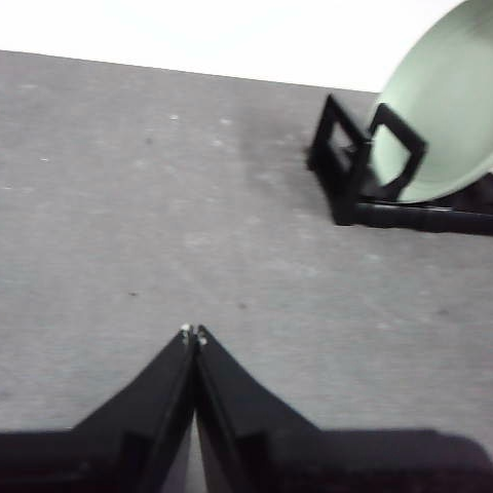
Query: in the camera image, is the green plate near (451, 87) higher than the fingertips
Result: yes
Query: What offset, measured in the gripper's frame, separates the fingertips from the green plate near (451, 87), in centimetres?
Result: right by 24.5 centimetres / up by 5.8 centimetres / forward by 35.5 centimetres
